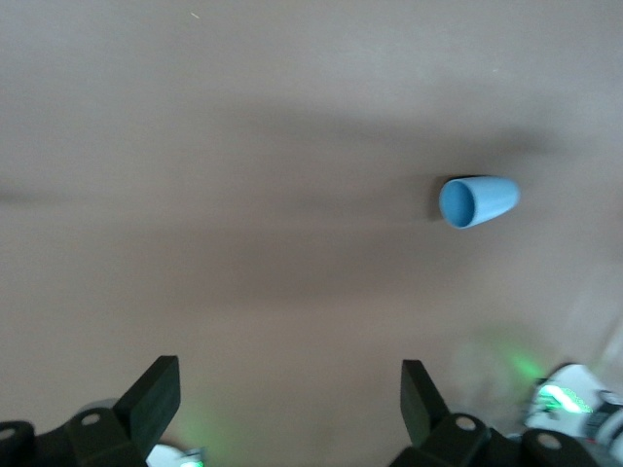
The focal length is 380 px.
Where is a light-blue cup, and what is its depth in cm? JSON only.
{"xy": [481, 203], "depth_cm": 56.1}
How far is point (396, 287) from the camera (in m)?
0.67
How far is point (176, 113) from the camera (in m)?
0.44
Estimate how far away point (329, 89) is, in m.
0.49
